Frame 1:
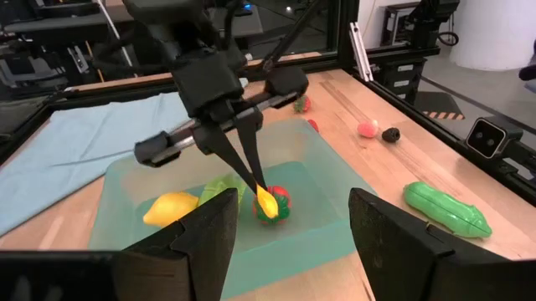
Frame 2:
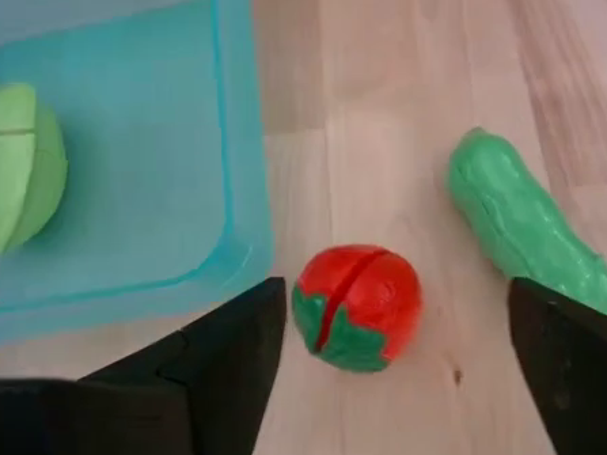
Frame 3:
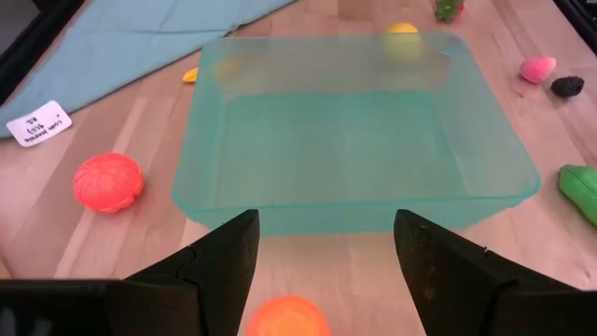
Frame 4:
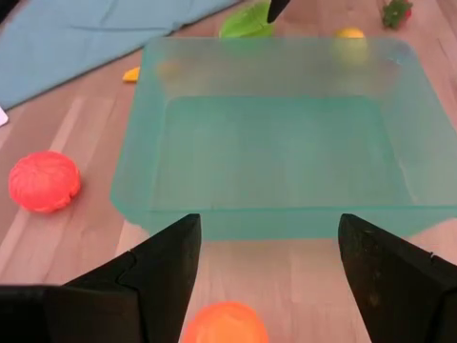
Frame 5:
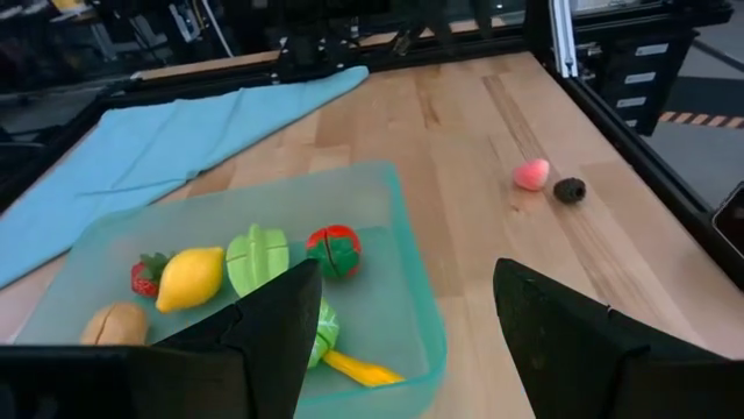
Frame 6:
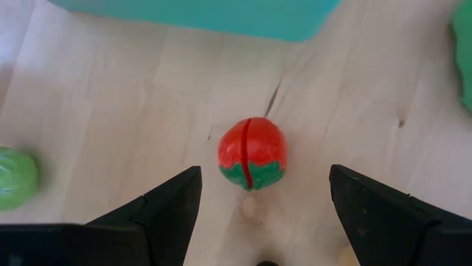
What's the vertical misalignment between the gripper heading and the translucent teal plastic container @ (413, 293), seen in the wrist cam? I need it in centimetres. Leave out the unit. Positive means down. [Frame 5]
+10.1
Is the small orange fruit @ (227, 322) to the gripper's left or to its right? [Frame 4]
left
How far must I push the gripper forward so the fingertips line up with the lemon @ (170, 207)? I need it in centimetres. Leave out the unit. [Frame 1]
16.1
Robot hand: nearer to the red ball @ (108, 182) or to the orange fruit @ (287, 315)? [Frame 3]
orange fruit
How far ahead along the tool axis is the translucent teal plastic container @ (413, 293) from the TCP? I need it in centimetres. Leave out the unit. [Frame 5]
15.6
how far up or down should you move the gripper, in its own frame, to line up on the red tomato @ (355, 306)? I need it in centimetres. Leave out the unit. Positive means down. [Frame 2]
+1.6
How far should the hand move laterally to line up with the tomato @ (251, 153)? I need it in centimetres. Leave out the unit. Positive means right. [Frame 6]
-0.3
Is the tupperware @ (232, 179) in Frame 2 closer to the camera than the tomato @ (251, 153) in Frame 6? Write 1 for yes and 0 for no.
0
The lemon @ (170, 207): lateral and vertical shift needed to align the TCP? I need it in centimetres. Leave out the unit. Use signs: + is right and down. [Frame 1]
-12.0, +10.2
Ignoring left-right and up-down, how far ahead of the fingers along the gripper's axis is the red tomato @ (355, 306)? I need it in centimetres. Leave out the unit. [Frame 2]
2.4
